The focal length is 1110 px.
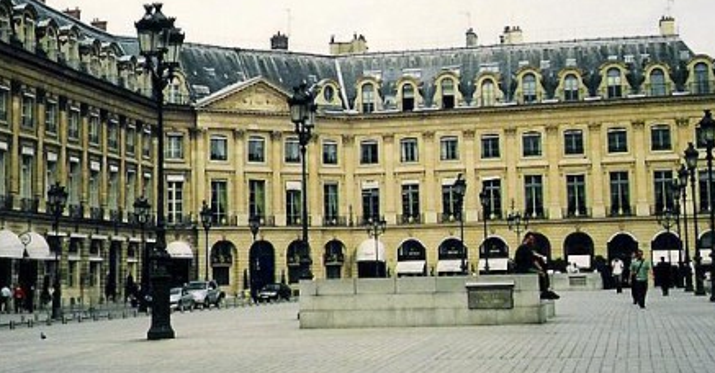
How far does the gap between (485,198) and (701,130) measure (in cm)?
2084

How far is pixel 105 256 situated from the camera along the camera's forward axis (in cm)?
6779

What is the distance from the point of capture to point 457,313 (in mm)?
24673

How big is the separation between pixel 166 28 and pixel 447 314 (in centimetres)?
905

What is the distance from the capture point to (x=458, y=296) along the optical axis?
2461 cm

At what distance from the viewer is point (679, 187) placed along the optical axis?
59823mm

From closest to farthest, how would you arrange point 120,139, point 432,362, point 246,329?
point 432,362
point 246,329
point 120,139

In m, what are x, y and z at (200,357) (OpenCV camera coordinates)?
(-2.57, 2.80, 18.10)

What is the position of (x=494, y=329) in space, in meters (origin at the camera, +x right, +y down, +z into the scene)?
(2.82, 2.94, 22.94)

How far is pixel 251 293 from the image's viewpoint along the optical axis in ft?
244

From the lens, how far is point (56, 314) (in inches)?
1684

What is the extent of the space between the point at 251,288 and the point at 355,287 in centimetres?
5416

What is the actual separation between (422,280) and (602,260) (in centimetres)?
4838

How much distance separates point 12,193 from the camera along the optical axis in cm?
5688

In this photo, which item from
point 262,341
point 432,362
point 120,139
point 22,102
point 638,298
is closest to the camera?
point 432,362

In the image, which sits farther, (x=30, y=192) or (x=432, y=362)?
(x=30, y=192)

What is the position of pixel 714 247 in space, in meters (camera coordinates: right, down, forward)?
(12.65, 2.18, 39.86)

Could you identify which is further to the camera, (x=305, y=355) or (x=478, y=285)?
(x=478, y=285)

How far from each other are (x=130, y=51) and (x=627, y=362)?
67.2 meters

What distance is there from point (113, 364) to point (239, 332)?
8312 millimetres

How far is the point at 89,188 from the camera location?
66562mm

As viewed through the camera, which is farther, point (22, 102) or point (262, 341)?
point (22, 102)

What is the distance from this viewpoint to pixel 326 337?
22.1m
